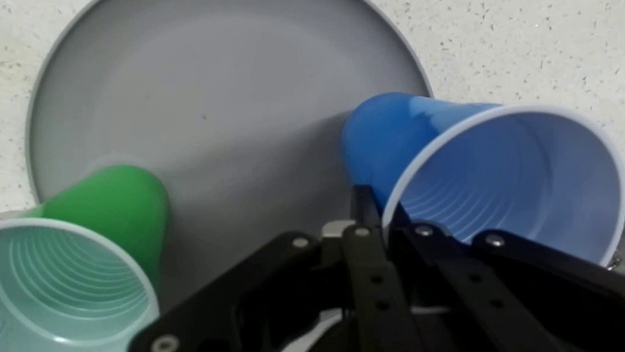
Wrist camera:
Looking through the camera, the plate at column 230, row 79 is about 27 cm away.
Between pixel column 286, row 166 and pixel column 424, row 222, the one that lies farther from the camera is pixel column 286, row 166.
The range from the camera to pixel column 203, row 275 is 31 cm.
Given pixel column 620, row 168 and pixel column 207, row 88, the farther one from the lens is pixel column 207, row 88.
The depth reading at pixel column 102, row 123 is 26 cm.
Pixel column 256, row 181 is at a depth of 29 cm.
